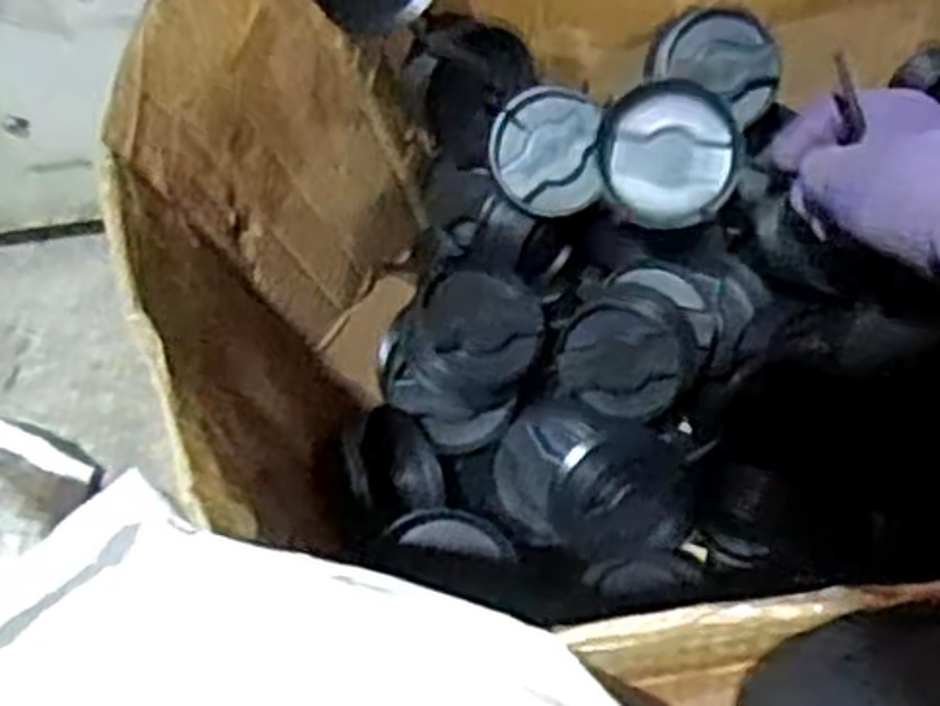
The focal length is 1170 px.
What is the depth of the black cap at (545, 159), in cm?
64.5
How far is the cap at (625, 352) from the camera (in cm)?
63.4
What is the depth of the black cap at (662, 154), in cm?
61.1
